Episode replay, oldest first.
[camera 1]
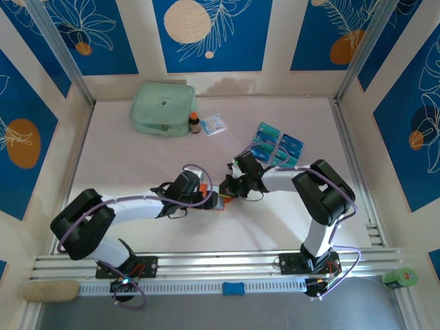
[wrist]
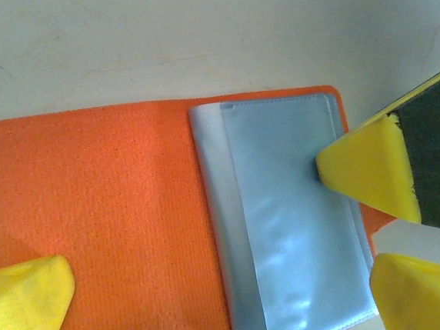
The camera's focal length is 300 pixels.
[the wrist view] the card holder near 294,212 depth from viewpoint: 12.3 cm
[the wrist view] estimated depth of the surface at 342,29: 14.8 cm
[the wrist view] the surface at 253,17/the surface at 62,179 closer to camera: the surface at 62,179
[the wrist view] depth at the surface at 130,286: 10.2 cm
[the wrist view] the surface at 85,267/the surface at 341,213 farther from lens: the surface at 341,213
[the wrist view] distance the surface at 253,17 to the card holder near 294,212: 8.6 cm
